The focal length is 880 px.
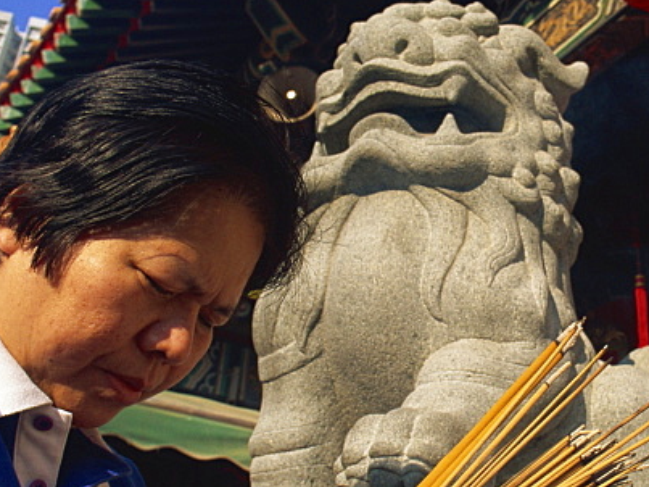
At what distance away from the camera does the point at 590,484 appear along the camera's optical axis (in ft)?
2.51

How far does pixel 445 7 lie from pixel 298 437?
1.16 m

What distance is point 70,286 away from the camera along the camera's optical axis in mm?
779

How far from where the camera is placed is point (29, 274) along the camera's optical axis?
2.59 feet

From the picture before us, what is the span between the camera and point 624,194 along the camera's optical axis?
637cm

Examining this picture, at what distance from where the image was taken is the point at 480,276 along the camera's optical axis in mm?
1770

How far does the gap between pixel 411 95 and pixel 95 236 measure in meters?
1.38

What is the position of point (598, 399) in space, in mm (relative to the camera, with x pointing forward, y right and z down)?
(1754, 566, 322)

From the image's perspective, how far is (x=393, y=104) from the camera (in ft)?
6.84

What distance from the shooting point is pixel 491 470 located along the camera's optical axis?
820 millimetres

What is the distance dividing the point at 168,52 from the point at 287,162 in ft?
20.3

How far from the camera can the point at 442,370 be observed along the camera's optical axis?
163cm

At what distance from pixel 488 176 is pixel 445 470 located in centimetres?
125

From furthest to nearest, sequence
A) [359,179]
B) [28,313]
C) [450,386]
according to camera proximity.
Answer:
1. [359,179]
2. [450,386]
3. [28,313]

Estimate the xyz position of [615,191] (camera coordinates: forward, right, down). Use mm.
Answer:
(6429, 2191, -403)

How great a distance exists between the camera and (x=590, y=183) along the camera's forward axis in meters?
6.56

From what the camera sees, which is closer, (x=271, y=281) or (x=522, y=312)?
(x=271, y=281)

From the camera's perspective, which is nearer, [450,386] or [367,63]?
[450,386]

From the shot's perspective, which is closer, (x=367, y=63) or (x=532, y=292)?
(x=532, y=292)

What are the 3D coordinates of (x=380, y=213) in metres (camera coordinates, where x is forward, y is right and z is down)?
(1.93, 0.13, -0.06)

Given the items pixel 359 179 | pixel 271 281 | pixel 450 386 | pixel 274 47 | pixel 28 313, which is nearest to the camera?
pixel 28 313

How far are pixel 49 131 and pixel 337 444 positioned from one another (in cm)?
111

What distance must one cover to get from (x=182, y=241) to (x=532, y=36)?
1729 mm
